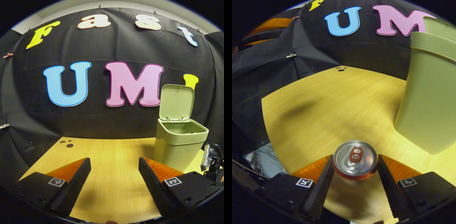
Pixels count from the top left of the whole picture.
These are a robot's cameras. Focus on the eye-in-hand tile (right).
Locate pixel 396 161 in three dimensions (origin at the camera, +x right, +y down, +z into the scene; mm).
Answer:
(68, 76, 104)

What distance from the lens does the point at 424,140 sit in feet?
0.57

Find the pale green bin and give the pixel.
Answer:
[442, 93]

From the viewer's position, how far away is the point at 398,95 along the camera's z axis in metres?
0.38

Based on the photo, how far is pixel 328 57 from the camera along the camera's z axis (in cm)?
78.6

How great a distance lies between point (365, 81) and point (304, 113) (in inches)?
14.28

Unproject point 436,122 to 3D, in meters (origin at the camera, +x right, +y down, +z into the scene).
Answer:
(0.190, 0.023, 0.138)

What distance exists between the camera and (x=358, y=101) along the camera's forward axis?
36.8 centimetres

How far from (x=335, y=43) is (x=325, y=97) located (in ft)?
1.92

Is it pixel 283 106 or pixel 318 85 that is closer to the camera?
pixel 283 106

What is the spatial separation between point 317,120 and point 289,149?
0.444 ft

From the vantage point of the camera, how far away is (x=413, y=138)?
20.3 centimetres

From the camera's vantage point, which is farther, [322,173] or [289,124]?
[289,124]

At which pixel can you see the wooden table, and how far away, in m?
(330, 102), 0.372 m

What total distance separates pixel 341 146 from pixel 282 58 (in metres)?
0.97

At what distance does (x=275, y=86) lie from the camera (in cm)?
79.1

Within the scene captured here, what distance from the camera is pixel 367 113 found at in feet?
1.02

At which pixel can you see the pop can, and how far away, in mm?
(355, 159), 111 mm

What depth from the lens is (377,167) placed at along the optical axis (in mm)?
107

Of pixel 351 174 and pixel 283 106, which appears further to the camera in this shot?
pixel 283 106
